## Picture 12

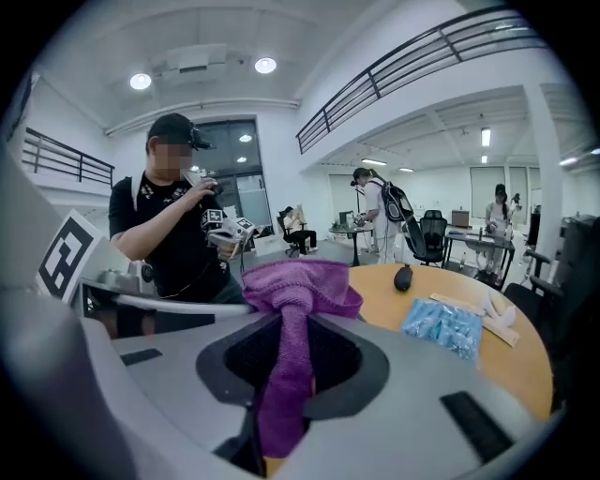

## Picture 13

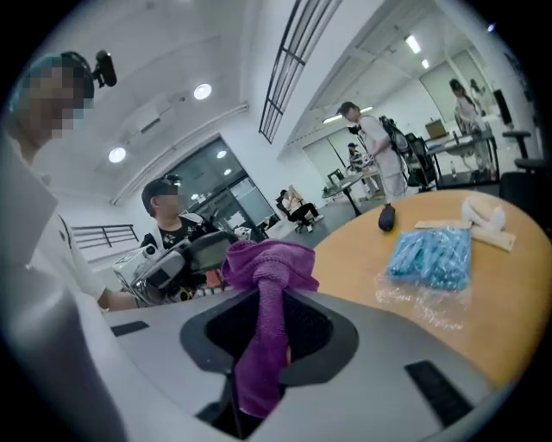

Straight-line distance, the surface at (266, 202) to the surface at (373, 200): 3.36 meters.
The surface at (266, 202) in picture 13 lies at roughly 4.69 meters from the camera.
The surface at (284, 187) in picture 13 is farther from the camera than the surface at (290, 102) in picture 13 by 2.30 meters.
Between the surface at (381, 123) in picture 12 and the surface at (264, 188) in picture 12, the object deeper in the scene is the surface at (264, 188) in picture 12.
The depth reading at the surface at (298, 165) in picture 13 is 4.59 meters.
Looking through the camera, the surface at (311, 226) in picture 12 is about 4.80 meters away.
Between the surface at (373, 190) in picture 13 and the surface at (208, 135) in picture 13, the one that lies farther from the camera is the surface at (208, 135) in picture 13.
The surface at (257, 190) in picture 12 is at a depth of 4.24 meters.
